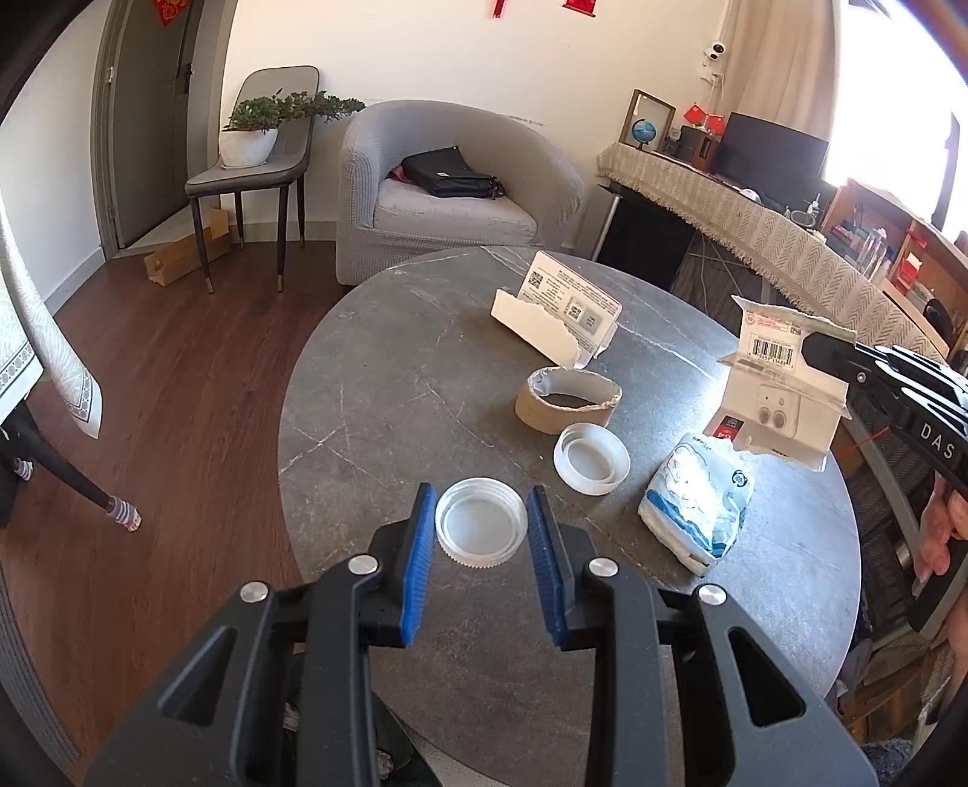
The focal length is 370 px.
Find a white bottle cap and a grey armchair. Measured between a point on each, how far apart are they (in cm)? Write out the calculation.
White bottle cap: pixel (482, 517), depth ≈ 12.3 cm
Grey armchair: pixel (391, 222), depth ≈ 90.8 cm
Gap in the image plane ≈ 57.8 cm
Depth gap = 90.8 - 12.3 = 78.5 cm
Total distance = √(gap in the image plane² + depth gap²) = √(57.8² + 78.5²) = 97.5 cm
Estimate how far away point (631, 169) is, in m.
1.23
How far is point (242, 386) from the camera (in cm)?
81.8
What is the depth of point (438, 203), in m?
0.96
